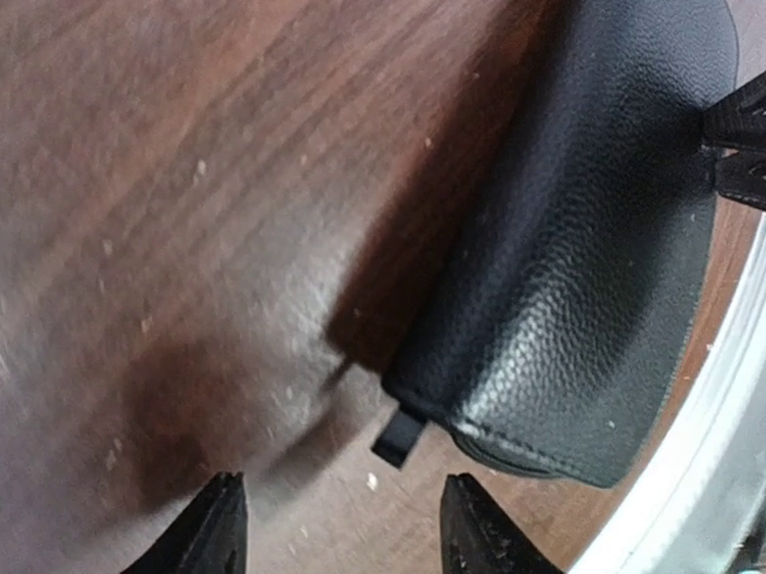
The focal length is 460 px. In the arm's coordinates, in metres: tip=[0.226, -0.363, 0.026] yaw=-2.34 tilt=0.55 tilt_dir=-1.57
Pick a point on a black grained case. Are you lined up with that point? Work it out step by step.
Black grained case: pixel (588, 260)
Where the gripper would land: (314, 461)
Gap right in the image ≈ 0.057 m
Gap up in the image ≈ 0.052 m
Image right, in the arm's axes = (cos(yaw), sin(yaw)) = (cos(-2.34), sin(-2.34)) = (-0.696, -0.718)
Image up, in the arm's axes = (-sin(yaw), cos(yaw)) = (0.718, -0.696)
Move = gap right × image right + gap up × image up = 0.057 × (-0.696, -0.718) + 0.052 × (0.718, -0.696) = (-0.002, -0.077) m
New position = tip + move = (0.226, -0.363) + (-0.002, -0.077) = (0.224, -0.440) m
Length of the move = √((-0.002)² + (-0.077)²) = 0.077 m
Lined up (within 0.02 m)? 0.077 ≥ 0.02, so no
